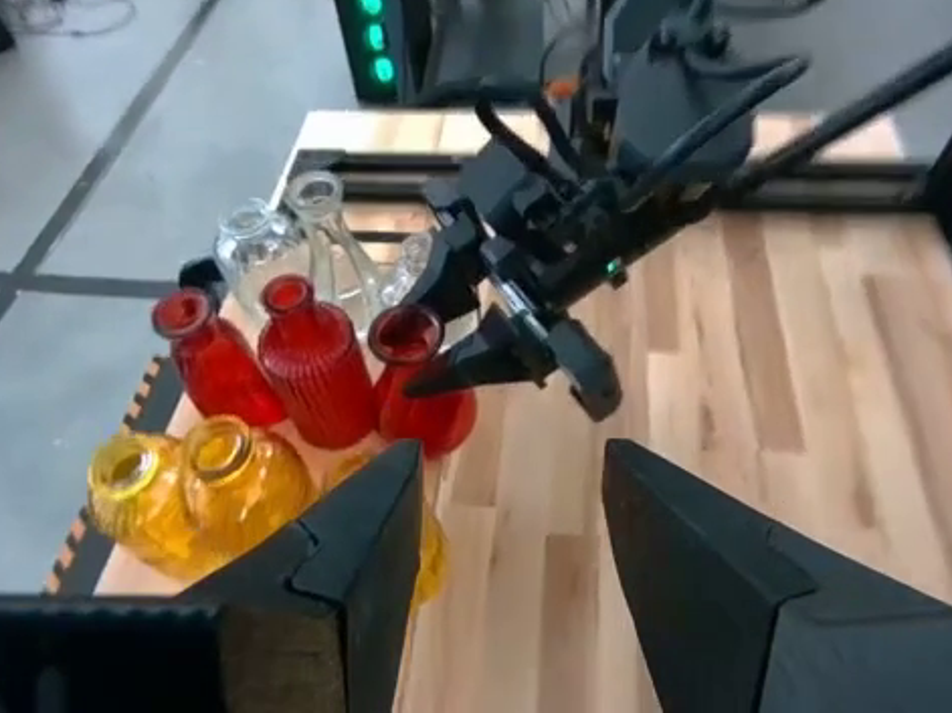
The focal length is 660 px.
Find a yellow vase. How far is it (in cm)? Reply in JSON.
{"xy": [249, 487], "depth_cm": 30.6}
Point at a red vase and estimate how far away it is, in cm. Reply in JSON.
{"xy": [227, 388], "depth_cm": 40.3}
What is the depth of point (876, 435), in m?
0.571
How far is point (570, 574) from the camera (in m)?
0.522
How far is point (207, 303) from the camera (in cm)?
37.8
